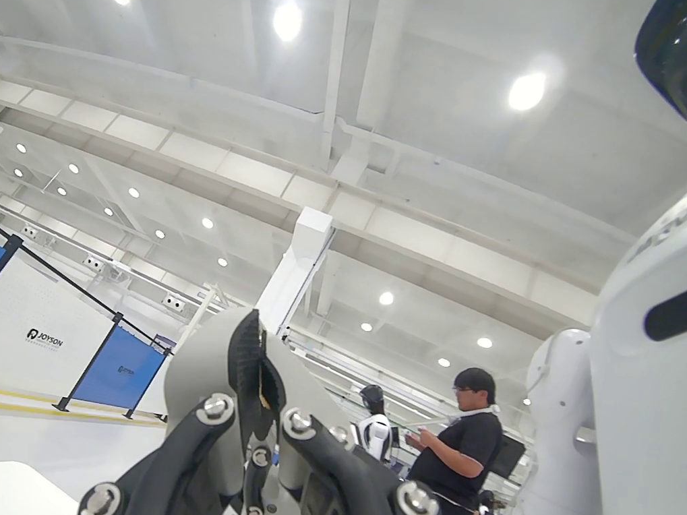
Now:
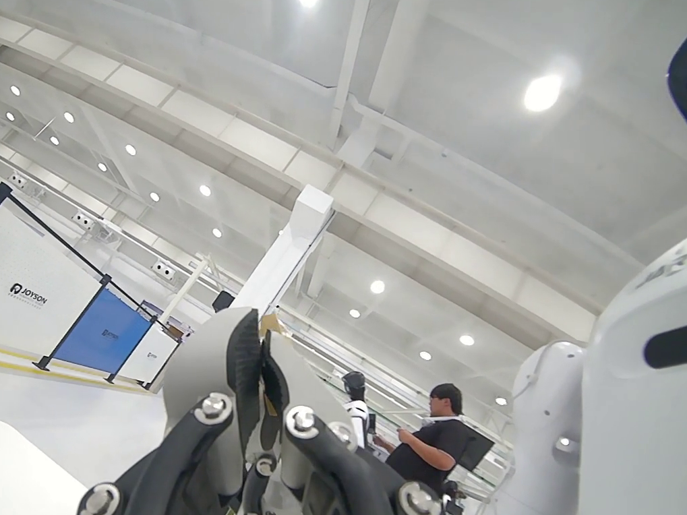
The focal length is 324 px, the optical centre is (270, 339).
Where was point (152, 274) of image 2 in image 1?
[162, 308]
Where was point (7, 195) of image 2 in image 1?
[19, 246]
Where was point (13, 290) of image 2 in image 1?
[29, 335]
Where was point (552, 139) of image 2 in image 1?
[542, 134]
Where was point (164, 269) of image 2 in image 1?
[174, 303]
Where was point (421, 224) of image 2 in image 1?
[422, 232]
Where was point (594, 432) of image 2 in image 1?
[605, 415]
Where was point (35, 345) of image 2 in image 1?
[54, 387]
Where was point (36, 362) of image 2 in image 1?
[55, 404]
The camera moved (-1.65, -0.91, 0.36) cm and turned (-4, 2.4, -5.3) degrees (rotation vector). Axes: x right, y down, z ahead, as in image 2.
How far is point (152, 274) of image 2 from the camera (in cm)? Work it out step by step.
Same point in image 1: (162, 308)
Lens distortion: small
Without the rotation = (162, 308) rotated by (4, -2.4, 5.3) degrees = (150, 274)
Shift in x = 150 − 152 = -2 px, too small to triangulate
Depth ≈ 637.1 cm
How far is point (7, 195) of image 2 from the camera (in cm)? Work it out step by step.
Same point in image 1: (19, 246)
Lens distortion: too large to triangulate
Depth ≈ 203.9 cm
